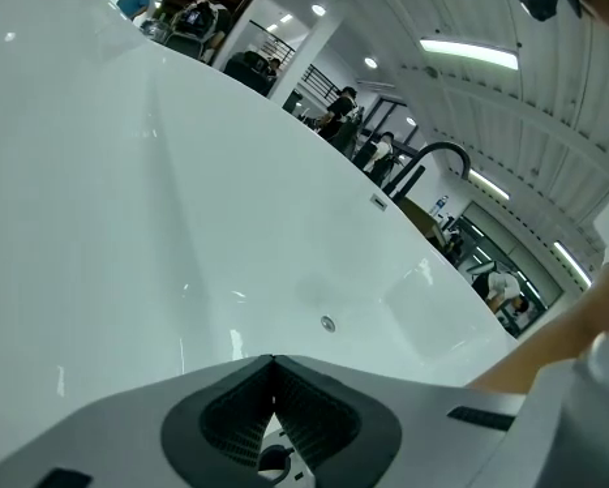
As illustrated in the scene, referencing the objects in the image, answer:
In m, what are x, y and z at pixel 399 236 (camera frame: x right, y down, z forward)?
(0.426, -0.036, 0.867)

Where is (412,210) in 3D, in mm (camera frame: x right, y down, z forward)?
(942, -295, 1658)

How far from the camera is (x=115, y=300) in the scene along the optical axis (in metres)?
0.219

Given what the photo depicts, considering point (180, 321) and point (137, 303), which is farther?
point (180, 321)

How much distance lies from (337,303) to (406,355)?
483 millimetres

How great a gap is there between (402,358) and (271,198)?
3.078 feet

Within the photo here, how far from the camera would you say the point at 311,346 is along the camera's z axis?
0.561 meters

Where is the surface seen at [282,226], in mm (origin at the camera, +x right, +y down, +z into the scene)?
(-57, -46, 511)

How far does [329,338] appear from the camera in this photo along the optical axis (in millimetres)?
640

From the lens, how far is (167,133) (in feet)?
0.876

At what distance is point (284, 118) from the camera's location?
37.5cm

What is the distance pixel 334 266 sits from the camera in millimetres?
716

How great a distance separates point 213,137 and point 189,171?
78 millimetres

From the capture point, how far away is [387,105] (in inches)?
299.53

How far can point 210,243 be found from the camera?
1.382 feet

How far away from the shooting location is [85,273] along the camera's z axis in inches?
6.93

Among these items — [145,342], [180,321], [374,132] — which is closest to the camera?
[145,342]

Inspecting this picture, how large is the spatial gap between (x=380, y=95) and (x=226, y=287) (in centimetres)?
1036.5

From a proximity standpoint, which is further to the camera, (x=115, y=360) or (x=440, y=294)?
(x=440, y=294)

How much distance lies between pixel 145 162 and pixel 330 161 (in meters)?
0.404

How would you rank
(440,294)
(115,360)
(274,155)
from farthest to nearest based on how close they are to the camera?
(440,294)
(274,155)
(115,360)

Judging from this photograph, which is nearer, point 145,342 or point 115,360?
point 115,360

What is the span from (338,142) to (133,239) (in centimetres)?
51.9
